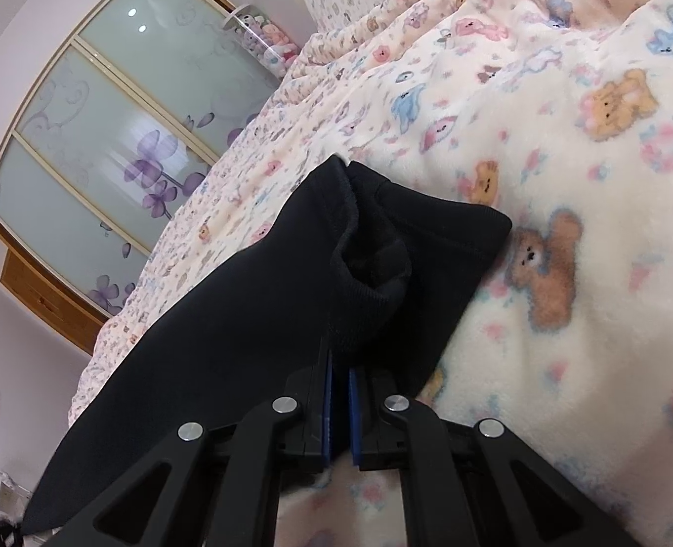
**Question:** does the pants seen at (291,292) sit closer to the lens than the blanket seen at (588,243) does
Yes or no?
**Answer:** no

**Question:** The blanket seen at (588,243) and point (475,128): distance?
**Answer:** about 3.2 inches

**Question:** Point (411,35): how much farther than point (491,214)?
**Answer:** about 7.5 inches

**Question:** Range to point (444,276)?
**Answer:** about 4.0 inches

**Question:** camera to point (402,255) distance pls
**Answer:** about 4.4 inches

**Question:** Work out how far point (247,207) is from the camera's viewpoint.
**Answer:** about 14.8 inches

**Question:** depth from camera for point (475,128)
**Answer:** about 4.7 inches

